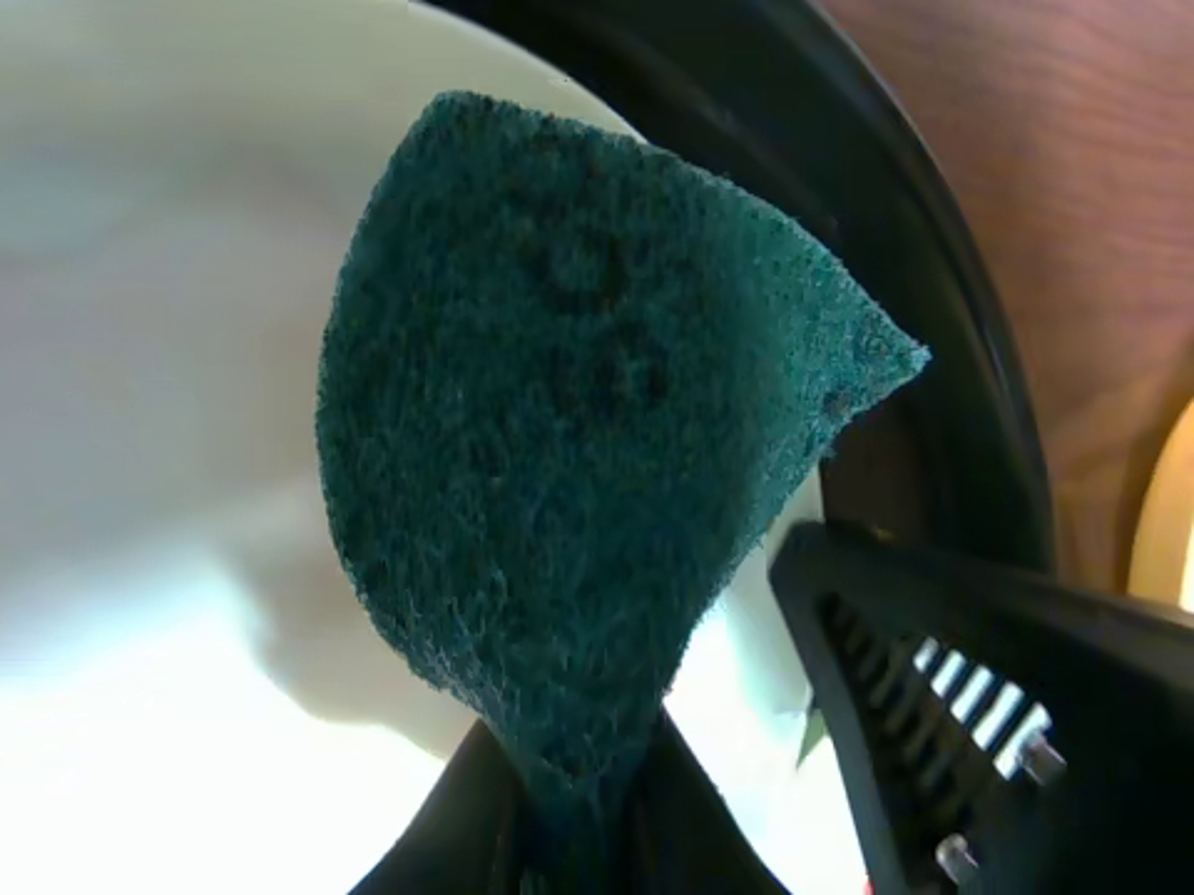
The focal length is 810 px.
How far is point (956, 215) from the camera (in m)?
0.182
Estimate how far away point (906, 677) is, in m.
0.137
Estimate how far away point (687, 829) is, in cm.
6.3
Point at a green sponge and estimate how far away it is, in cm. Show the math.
Pixel: (608, 346)
Edges: (407, 658), (710, 176)
Span in pixels = √((710 - 407)² + (658 - 176)²) = 569 px
Physical span ≈ 5.6 cm
Depth = focal length × physical span / span in pixels = 810 × 5.6 / 569 = 8.0 cm
